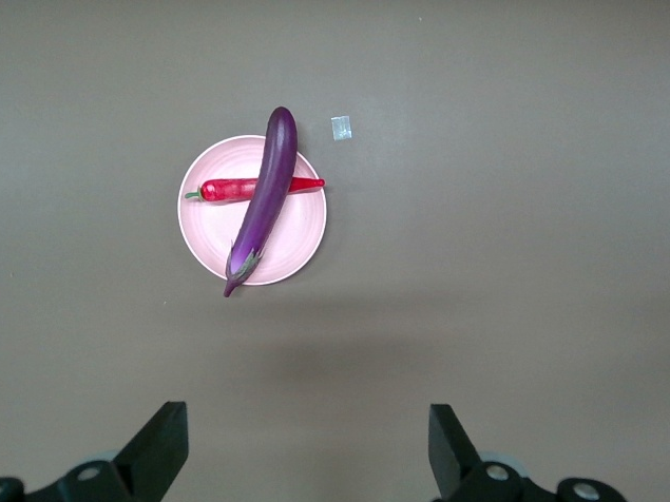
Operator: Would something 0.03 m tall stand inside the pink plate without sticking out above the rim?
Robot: no
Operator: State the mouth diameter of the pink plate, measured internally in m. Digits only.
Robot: 0.19
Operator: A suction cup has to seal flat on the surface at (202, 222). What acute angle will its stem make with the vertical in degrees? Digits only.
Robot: 19
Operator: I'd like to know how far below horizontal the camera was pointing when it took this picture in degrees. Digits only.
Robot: 84
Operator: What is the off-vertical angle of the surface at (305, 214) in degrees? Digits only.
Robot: 73
